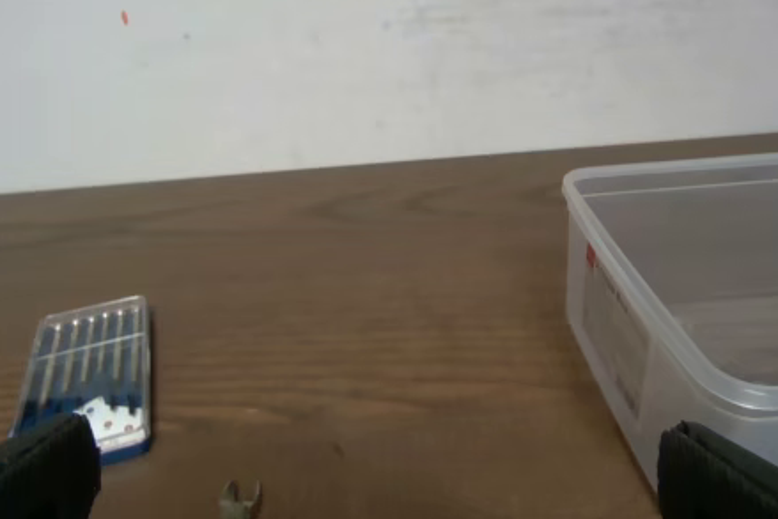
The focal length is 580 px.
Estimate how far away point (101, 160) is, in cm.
59.6
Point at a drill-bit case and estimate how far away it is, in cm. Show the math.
Position in the image: (89, 358)
Endpoints: (26, 381), (150, 379)
Span in the image = √((150 − 26)² + (381 − 379)²) = 124 px
True span ≈ 7.9 cm
Depth = focal length × true span / span in the image = 580 × 7.9 / 124 = 37.0 cm
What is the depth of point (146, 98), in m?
0.56
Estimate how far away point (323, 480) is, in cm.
28.4
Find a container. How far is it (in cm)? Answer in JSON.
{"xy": [755, 261], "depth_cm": 36.6}
